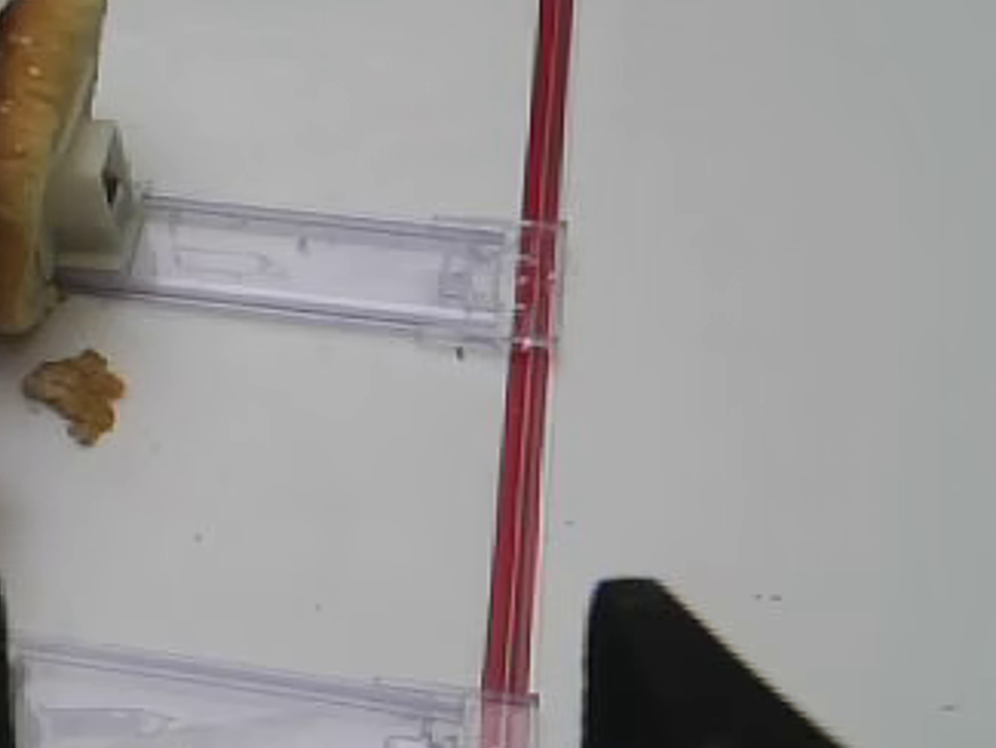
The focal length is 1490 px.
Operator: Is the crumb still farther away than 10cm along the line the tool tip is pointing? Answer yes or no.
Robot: yes
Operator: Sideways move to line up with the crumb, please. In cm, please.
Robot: left: 5.6cm
